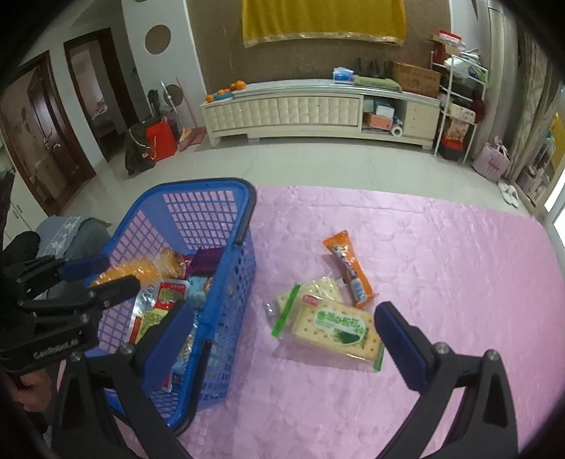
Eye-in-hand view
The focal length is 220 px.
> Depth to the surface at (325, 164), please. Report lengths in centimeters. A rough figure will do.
Close to 121 cm.
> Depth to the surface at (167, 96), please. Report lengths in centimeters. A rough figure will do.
Close to 142 cm.
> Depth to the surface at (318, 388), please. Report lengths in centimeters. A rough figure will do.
Close to 20 cm.
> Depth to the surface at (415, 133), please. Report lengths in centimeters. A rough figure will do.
Close to 119 cm.
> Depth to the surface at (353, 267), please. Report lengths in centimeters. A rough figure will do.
Close to 26 cm.
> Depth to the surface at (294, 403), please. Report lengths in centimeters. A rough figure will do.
Close to 19 cm.
